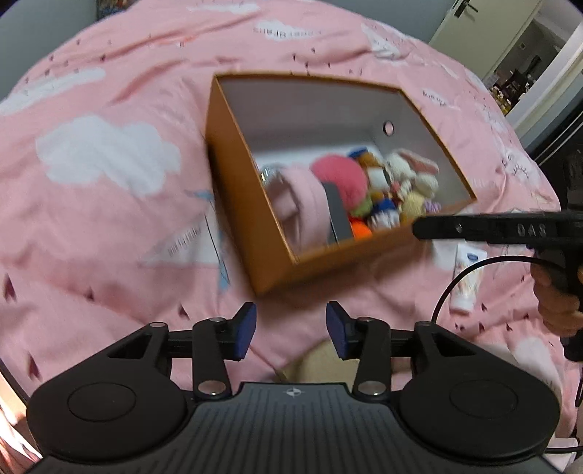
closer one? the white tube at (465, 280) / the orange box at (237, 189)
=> The orange box.
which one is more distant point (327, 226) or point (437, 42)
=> Point (437, 42).
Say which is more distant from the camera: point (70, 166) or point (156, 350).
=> Point (70, 166).
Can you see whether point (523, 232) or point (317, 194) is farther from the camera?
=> Point (317, 194).
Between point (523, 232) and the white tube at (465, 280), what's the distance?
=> 29.7 cm.
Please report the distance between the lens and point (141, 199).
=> 19.9 cm.
